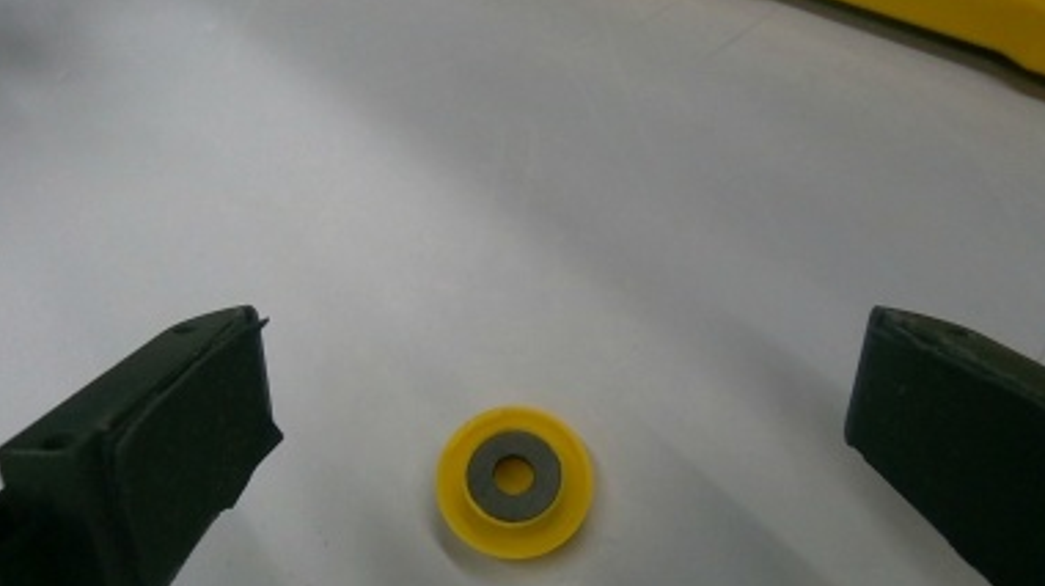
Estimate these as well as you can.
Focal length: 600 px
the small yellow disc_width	29mm
